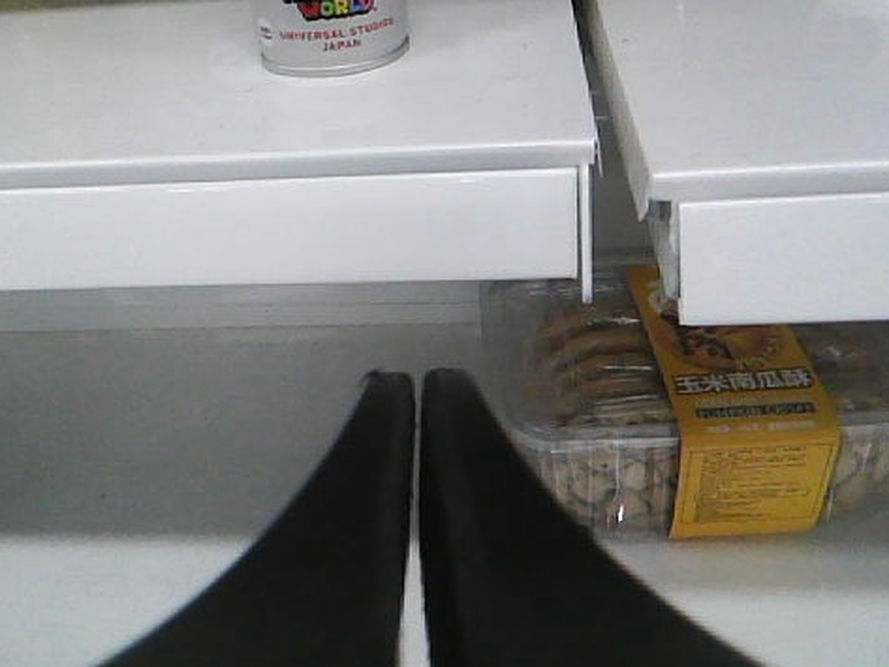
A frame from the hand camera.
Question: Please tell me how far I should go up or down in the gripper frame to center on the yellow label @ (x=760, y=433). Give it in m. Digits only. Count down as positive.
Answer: 0.183

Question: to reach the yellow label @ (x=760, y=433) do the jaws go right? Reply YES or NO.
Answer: YES

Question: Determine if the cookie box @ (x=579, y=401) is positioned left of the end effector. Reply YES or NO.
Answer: NO

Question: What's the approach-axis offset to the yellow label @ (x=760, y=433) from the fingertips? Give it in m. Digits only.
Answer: 0.266

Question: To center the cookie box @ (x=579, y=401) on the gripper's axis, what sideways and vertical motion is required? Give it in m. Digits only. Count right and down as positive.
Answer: (0.088, 0.190)

